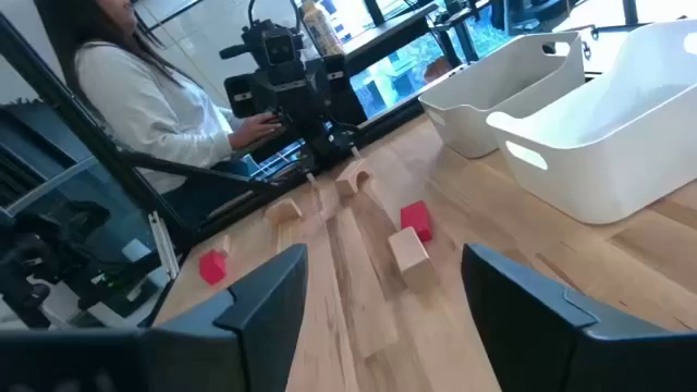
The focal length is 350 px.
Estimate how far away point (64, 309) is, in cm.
75.1
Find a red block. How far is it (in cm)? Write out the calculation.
Position in the image: (415, 212)
Endpoints: (401, 224), (428, 220)
Span in pixels = √((428 - 401)² + (224 - 220)²) = 27 px
Physical span ≈ 3.2 cm
Depth = focal length · physical span / span in pixels = 350 · 3.2 / 27 = 41.5 cm
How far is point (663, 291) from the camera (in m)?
0.225
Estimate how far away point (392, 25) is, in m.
1.108
